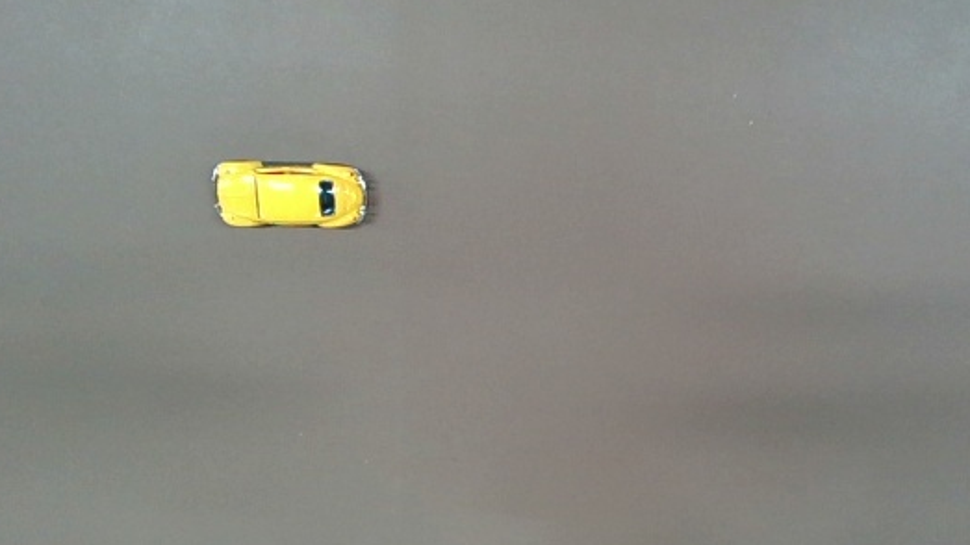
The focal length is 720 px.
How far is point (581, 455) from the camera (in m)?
0.603
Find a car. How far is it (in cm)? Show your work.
Position in the image: (258, 195)
Edges: (293, 162), (293, 225)
Size in the image = 225 - 162 = 63 px
Real size: about 4.5 cm
Depth = focal length * real size / size in the image = 720 * 4.5 / 63 = 51.4 cm
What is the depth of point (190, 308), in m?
0.561
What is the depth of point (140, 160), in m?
0.530
